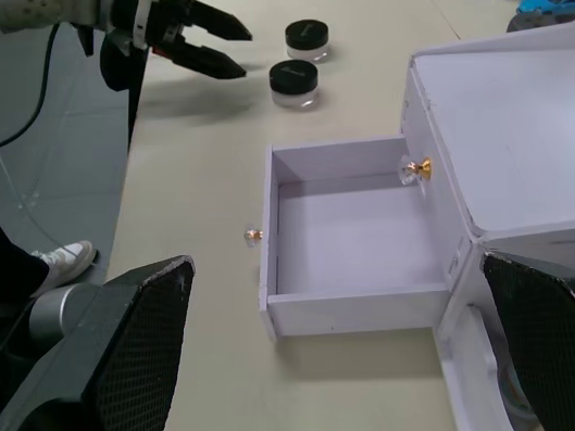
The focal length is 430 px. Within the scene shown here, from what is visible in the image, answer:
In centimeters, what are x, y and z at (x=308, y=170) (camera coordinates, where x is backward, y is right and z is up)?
(-36.1, 1.8, 3.8)

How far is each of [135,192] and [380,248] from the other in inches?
9.16

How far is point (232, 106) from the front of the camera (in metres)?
0.476

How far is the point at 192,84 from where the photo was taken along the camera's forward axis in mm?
510

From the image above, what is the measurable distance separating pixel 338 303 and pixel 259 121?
0.258 meters

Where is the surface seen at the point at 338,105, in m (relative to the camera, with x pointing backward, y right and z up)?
(-0.464, 0.056, 0.119)

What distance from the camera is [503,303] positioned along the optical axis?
92mm

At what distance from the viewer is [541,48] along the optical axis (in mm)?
288

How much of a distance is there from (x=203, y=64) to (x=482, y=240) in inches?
14.09

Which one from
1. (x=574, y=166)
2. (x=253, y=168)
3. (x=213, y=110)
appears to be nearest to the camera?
(x=574, y=166)

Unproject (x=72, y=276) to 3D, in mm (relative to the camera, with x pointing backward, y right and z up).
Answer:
(-1276, -635, -180)

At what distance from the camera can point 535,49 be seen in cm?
28.9

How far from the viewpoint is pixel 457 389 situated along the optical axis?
0.818ft

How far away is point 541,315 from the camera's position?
77mm

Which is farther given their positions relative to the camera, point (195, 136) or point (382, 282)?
point (195, 136)

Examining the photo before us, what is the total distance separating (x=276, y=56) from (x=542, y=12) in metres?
0.348

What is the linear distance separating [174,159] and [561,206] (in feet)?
1.114

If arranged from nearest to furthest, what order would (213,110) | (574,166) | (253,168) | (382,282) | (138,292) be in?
(138,292), (574,166), (382,282), (253,168), (213,110)

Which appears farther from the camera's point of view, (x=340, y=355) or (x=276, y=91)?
(x=276, y=91)

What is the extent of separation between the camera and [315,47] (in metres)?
0.517

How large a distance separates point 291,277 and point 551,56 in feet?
0.771

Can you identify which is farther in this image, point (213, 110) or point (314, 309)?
point (213, 110)

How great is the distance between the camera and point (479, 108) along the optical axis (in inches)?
9.89
